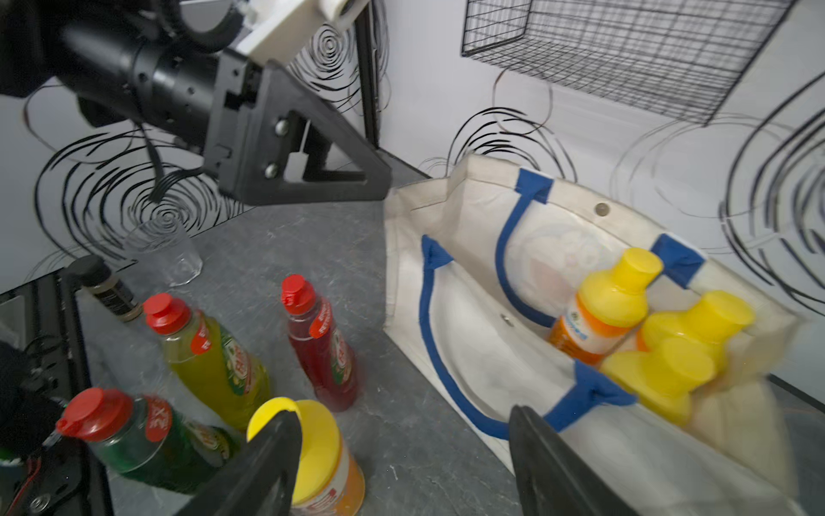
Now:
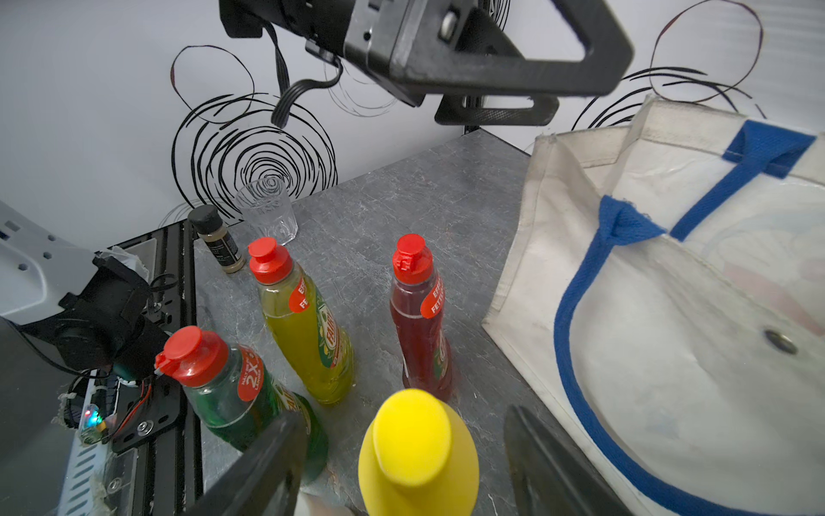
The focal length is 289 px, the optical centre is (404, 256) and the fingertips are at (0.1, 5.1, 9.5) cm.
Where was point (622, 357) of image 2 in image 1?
[466, 339]
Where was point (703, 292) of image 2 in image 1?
[478, 294]
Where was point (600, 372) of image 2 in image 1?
[458, 352]
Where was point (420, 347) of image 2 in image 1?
[316, 362]
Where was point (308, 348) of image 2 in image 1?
[217, 383]
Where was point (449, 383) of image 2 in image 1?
[355, 384]
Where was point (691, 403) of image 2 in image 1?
[503, 362]
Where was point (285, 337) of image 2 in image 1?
[191, 378]
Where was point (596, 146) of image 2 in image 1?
[429, 192]
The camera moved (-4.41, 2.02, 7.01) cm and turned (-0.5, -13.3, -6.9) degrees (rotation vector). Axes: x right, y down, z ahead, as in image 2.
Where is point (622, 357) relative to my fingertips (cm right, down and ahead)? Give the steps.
Match in image 1: (466, 339)
Lens distortion: small
With the camera's turn undone = (466, 339) rotated by (0.5, 13.3, 6.9) degrees = (529, 354)
Disparity in x = 529 − 622 = -93 px
Pixels from centre = 529 − 404 = 125 px
Depth = (focal length × move right − pixels from centre × move ahead) ÷ disparity = (289 × (-4.41) − 125 × 7.01) ÷ (-93) = (-1274.49 − 876.25) ÷ (-93) = -2150.74 ÷ (-93) = 23.1 cm
Right of the camera ≈ 17.6 cm
Down from the camera ≈ 7.6 cm
From the fingertips = (right, down, depth) − fingertips = (17.6, 7.6, 23.1) − (0.1, 5.1, 9.5) = (17.5, 2.5, 13.6) cm
Between the fingers? no
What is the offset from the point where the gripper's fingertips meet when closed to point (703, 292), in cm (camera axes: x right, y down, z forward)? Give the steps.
Match in image 1: (478, 294)
Lens distortion: small
With the camera's turn undone = (478, 294) rotated by (0.5, 13.3, 6.9) degrees = (549, 308)
Disparity in x = 549 − 703 = -154 px
Pixels from centre = 549 − 404 = 145 px
Depth = (focal length × move right − pixels from centre × move ahead) ÷ disparity = (289 × (-4.41) − 145 × 7.01) ÷ (-154) = (-1274.49 − 1016.45) ÷ (-154) = -2290.94 ÷ (-154) = 14.9 cm
Right of the camera ≈ 15.5 cm
Down from the camera ≈ 1.7 cm
From the fingertips = (right, down, depth) − fingertips = (15.5, 1.7, 14.9) − (0.1, 5.1, 9.5) = (15.4, -3.4, 5.4) cm
Between the fingers? no
